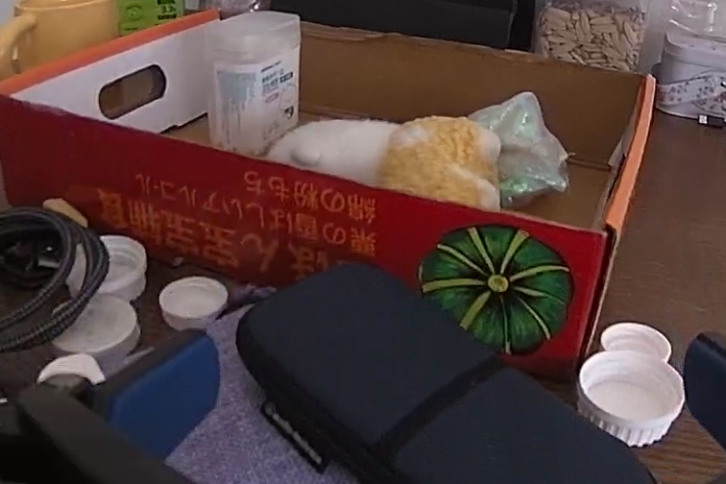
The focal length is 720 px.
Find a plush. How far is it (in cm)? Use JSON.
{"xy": [439, 157], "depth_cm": 33.6}
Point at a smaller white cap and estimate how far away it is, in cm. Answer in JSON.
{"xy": [188, 300], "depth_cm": 29.0}
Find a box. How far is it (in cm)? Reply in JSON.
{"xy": [108, 127], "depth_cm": 30.0}
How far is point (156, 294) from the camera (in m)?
0.303
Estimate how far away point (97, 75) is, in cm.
40.7
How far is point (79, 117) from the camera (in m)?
0.305
